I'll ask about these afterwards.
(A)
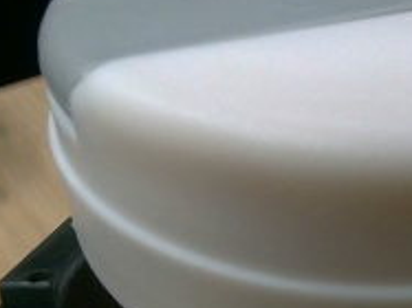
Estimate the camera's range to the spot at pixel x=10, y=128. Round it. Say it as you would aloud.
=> Sixteen inches
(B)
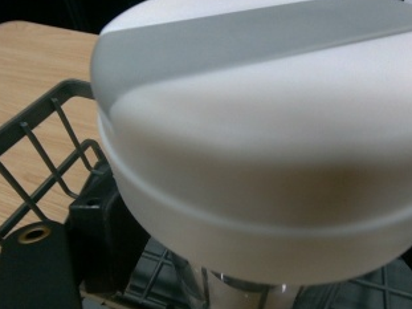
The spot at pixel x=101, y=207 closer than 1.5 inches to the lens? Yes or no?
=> No
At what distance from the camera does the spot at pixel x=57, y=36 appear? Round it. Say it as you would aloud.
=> Seventeen inches
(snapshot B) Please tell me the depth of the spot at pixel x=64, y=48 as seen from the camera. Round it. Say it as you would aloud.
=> Sixteen inches
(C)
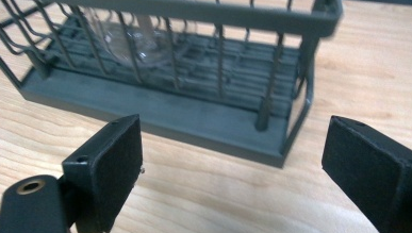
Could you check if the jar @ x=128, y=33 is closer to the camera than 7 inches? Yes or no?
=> Yes
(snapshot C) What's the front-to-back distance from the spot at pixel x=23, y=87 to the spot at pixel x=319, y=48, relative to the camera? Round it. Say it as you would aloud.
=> Two inches
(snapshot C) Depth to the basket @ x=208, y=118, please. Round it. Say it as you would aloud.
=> Seven inches
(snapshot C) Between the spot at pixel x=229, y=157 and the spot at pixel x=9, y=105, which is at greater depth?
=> The spot at pixel x=9, y=105
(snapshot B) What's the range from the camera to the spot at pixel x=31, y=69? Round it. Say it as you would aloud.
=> Fifteen inches
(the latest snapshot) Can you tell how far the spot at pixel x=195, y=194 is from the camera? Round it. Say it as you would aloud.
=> Six inches
